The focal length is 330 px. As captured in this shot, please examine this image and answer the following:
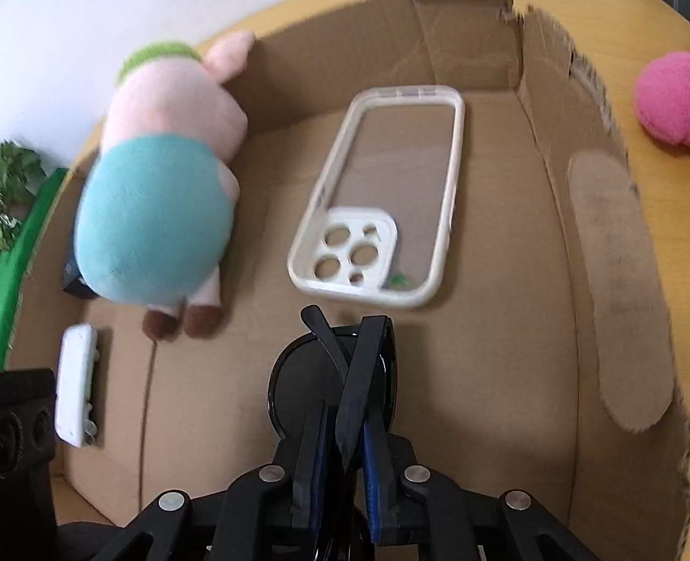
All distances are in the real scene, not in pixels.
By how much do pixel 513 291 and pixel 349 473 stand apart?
0.102 metres

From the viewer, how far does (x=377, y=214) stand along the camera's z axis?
0.553 feet

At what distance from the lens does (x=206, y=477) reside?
0.154 meters

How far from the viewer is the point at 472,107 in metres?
0.182

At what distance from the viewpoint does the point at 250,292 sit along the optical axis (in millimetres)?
188

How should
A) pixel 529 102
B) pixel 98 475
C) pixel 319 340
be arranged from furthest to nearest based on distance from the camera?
pixel 98 475
pixel 529 102
pixel 319 340

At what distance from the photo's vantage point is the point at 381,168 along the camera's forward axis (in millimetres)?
182

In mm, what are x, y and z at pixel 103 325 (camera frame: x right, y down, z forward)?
(-222, 34, 244)

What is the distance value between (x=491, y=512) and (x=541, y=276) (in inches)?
4.18

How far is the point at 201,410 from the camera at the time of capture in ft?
0.562

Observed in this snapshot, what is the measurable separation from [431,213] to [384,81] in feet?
0.371

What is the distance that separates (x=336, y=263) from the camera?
168 mm

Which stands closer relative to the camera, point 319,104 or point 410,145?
point 410,145

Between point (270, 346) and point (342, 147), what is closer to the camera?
point (270, 346)

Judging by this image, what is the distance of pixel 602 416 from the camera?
0.083 m

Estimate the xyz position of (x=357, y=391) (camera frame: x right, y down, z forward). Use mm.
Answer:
(4, 37, 107)

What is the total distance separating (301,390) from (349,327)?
0.110ft
